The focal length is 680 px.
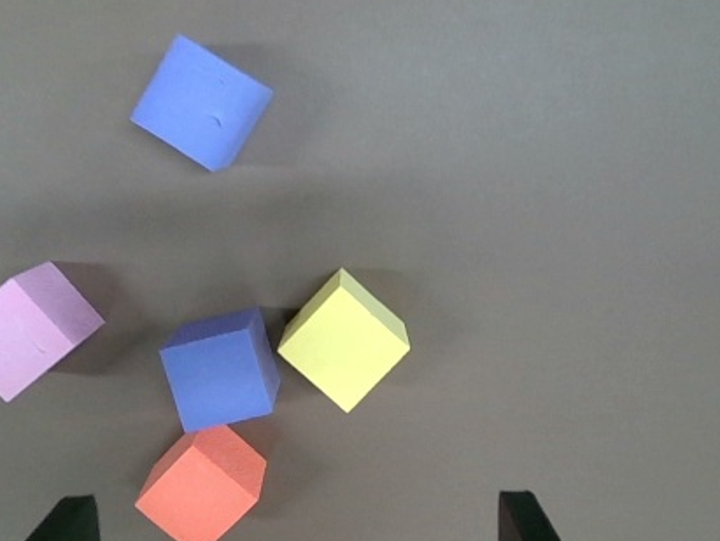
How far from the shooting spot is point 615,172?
47.2cm

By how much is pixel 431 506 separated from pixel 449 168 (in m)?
0.26

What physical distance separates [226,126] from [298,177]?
0.08m

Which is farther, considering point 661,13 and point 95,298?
point 95,298

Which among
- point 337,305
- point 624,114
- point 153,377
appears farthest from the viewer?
point 153,377

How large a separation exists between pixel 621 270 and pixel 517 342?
0.292 ft

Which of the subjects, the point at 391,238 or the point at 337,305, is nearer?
the point at 337,305

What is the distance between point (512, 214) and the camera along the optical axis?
18.80 inches

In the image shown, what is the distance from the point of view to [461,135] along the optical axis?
1.530 ft

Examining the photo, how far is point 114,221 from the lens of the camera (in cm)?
47.7

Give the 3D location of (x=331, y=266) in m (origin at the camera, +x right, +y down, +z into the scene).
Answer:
(-0.020, -0.003, 0.485)

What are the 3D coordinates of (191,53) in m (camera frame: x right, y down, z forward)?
(-0.100, -0.130, 0.399)

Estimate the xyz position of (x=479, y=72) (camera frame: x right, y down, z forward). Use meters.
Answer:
(0.080, -0.134, 0.458)

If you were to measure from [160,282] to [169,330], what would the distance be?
0.04 metres

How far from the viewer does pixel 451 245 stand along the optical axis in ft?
1.58

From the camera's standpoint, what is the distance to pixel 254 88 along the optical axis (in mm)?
405

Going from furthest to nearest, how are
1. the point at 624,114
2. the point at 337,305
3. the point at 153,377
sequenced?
the point at 153,377, the point at 624,114, the point at 337,305

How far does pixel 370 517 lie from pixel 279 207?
0.814 feet

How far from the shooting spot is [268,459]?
0.52 m

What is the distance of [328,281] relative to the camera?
481mm

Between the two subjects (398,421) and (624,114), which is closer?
(624,114)

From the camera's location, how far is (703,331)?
1.627ft

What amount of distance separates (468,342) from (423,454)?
9.4 cm
